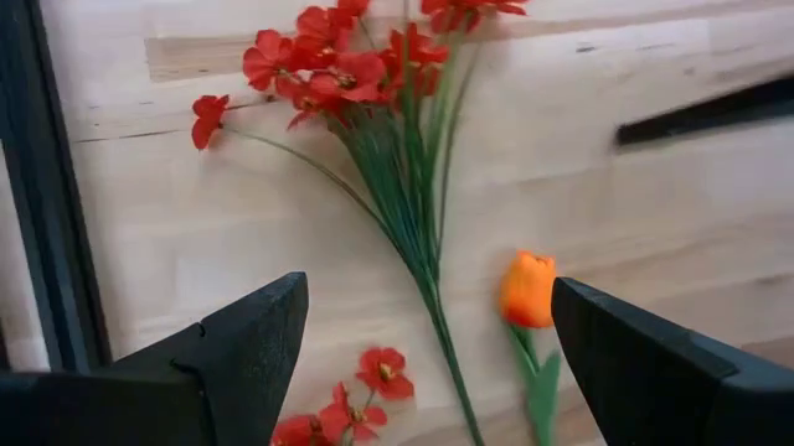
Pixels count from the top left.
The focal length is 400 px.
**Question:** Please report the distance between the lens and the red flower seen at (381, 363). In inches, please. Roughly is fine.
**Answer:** 10 in.

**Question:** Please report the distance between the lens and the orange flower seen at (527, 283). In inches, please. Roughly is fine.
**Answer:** 9 in.

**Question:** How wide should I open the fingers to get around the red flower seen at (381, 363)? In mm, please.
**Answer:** 29 mm.

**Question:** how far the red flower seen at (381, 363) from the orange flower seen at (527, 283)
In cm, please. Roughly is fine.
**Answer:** 10 cm.

